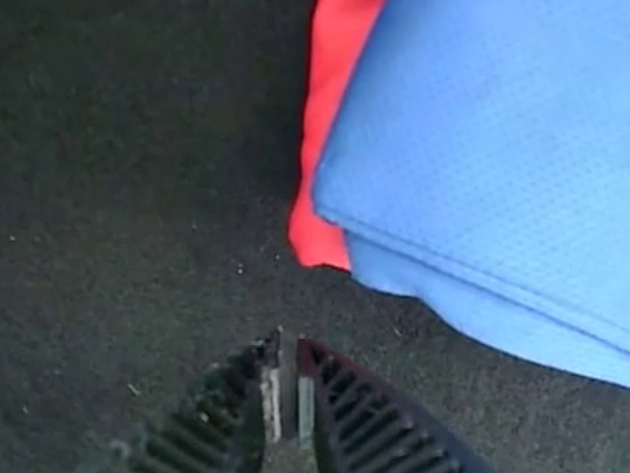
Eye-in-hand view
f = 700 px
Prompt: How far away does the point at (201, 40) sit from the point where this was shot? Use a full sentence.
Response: Seen from the camera, the point at (201, 40) lies at a depth of 0.150m.

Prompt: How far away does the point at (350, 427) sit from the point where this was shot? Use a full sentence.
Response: Seen from the camera, the point at (350, 427) lies at a depth of 0.104m.

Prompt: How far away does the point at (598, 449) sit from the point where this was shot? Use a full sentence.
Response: Seen from the camera, the point at (598, 449) lies at a depth of 0.168m.

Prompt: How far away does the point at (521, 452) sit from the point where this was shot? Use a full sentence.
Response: Seen from the camera, the point at (521, 452) lies at a depth of 0.170m.

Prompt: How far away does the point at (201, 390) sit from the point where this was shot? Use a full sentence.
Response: Seen from the camera, the point at (201, 390) lies at a depth of 0.111m.

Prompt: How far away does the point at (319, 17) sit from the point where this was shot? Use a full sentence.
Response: Seen from the camera, the point at (319, 17) lies at a depth of 0.143m.

